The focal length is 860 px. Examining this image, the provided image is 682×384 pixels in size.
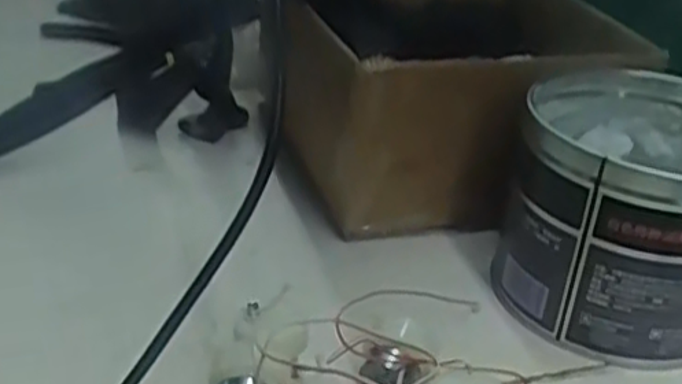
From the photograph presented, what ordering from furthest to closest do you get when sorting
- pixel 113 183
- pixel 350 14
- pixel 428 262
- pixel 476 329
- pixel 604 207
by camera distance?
pixel 350 14, pixel 113 183, pixel 428 262, pixel 476 329, pixel 604 207

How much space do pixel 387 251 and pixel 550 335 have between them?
4.08 inches

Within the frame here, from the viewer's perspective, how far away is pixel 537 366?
15.46 inches

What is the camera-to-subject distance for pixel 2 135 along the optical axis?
510mm

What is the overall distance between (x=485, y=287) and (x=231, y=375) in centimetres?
15.9

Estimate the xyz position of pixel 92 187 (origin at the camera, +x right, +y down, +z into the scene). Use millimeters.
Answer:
(-153, -3, 544)

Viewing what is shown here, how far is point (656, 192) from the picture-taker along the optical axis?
372 mm

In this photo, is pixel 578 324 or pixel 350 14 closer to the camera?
pixel 578 324

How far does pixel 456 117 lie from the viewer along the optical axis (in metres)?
0.451

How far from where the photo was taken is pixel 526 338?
0.415 meters

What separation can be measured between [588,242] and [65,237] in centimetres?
36.0

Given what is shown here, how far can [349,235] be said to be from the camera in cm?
47.8

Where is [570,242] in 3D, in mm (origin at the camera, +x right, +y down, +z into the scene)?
(104, 23, 385)

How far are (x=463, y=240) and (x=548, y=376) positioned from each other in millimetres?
113

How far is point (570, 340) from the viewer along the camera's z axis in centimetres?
40.5

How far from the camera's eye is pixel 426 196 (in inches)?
18.29

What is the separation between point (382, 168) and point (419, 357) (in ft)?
0.451

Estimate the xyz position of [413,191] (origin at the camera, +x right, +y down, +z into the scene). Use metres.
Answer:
(0.039, 0.000, 0.461)

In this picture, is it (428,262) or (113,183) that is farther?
(113,183)

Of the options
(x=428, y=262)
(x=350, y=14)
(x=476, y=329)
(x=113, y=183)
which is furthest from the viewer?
(x=350, y=14)

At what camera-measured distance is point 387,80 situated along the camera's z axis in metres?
0.424

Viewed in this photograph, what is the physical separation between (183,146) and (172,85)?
0.137ft

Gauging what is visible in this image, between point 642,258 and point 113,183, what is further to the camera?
point 113,183
